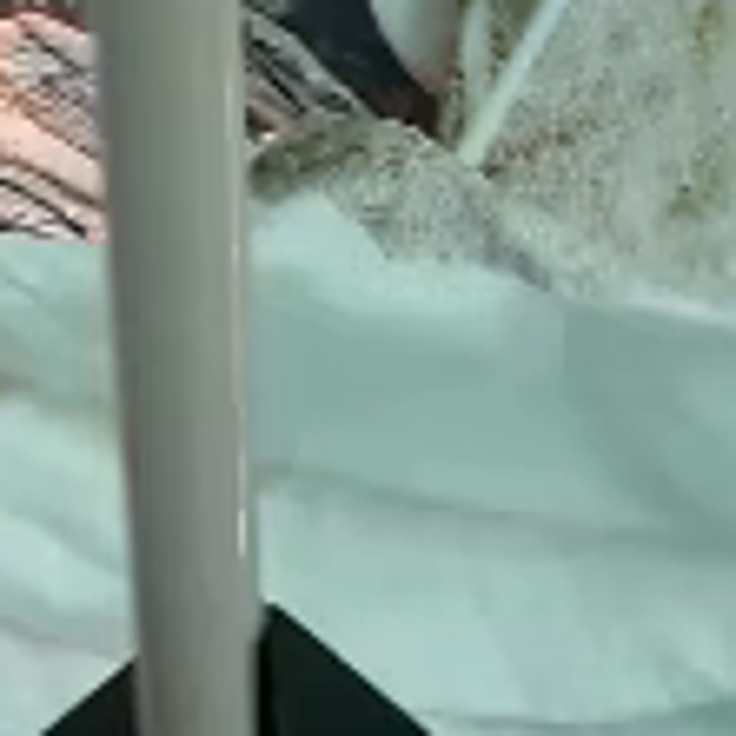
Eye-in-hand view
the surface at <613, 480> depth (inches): 21.3
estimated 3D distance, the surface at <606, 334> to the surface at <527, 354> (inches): 1.2
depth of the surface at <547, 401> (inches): 21.2
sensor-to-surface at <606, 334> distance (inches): 21.5
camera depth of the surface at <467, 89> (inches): 21.4
